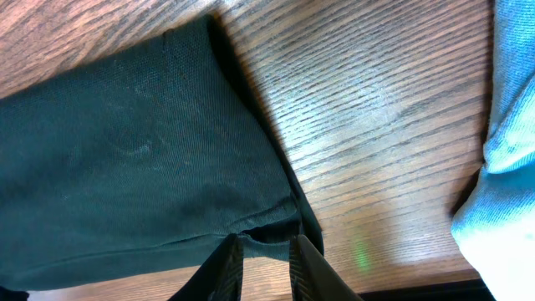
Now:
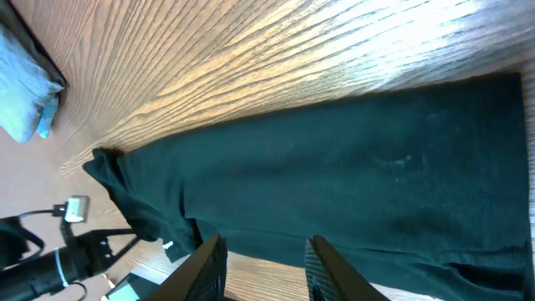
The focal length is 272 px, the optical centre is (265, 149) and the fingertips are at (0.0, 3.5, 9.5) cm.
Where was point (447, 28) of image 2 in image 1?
out of view
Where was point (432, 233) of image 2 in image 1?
[217, 209]
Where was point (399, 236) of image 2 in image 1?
[190, 221]
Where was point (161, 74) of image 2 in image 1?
out of view
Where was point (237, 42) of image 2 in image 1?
out of view
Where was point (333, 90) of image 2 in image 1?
[33, 69]
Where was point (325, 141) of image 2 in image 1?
[58, 141]
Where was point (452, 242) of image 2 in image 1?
[237, 212]
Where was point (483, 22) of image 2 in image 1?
out of view
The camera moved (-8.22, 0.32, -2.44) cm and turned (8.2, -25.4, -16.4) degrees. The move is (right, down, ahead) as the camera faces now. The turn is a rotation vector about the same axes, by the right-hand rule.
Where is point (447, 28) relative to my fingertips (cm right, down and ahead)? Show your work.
Match in image 1: out of view, so can't triangulate
Depth ≈ 14.0 cm
Right of the camera ≈ 9.5 cm
Down from the camera ≈ -6.3 cm
From the fingertips = (right, down, depth) - fingertips = (9.5, -6.3, 14.0) - (0.0, 3.5, 9.5) = (9.5, -9.8, 4.5) cm
Between the fingers? no
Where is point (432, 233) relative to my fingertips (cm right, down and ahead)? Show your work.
Match in image 1: (217, 209)
Lens distortion: small
Corrected for the turn = (217, 209) rotated by (-8.2, 25.4, 16.4) degrees = (317, 253)
Shift in x = 317 - 432 = -115 px
Pixels from centre = 317 - 265 = 52 px
Depth = (focal length * move right - pixels from centre * move ahead) / shift = (272 * (-8.22) - 52 * (-2.44)) / (-115) = (-2235.84 - (-126.88)) / (-115) = -2108.96 / (-115) = 18.3 cm
Right of the camera ≈ 11.4 cm
Down from the camera ≈ 5.7 cm
From the fingertips = (right, down, depth) - fingertips = (11.4, 5.7, 18.3) - (0.0, 3.5, 9.5) = (11.4, 2.2, 8.8) cm
Between the fingers? no
